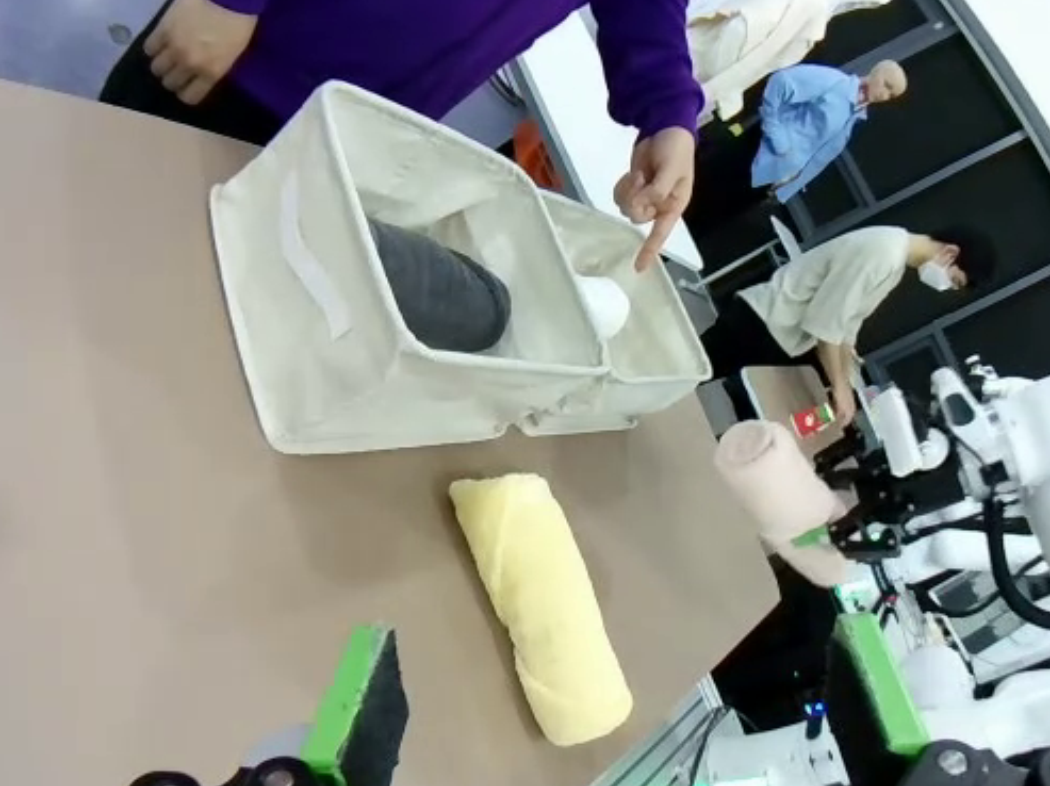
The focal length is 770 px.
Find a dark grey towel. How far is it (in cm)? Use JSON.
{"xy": [452, 301], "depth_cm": 60.5}
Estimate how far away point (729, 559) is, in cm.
107.4
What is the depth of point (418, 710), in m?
0.488
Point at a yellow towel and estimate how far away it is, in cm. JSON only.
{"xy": [514, 525], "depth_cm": 58.1}
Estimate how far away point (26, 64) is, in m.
1.216
